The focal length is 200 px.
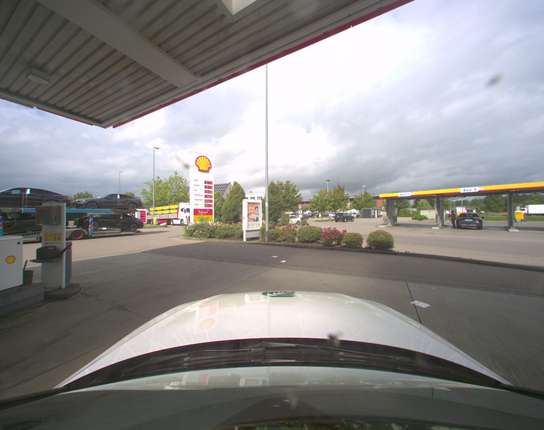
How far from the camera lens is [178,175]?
63.9m

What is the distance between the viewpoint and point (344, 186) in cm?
4193

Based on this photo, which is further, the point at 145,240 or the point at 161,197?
the point at 161,197

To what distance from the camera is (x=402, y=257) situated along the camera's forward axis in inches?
281

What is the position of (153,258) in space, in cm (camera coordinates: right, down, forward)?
(-491, 177, 818)

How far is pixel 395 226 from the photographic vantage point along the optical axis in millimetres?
23574

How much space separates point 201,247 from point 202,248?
1.31ft

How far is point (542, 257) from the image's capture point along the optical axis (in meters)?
7.74

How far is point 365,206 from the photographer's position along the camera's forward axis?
182 feet

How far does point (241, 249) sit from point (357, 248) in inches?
206

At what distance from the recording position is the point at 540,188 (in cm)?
1734

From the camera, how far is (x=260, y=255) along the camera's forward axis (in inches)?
317

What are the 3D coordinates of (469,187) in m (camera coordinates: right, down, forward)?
(16.80, -2.24, 17.67)

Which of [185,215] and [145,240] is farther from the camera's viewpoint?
[185,215]

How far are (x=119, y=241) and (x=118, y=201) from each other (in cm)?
502

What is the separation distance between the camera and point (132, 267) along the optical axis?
6583 millimetres

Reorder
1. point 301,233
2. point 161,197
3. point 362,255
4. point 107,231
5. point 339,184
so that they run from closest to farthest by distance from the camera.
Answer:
point 362,255, point 301,233, point 107,231, point 339,184, point 161,197

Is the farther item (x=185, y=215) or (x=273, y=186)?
(x=185, y=215)

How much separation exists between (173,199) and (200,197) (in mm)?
50769

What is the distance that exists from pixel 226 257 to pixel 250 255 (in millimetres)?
911

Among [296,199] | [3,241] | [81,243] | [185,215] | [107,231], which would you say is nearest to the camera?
[3,241]

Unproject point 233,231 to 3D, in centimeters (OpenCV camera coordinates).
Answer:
(-288, 123, 1392)

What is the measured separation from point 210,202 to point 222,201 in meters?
21.4
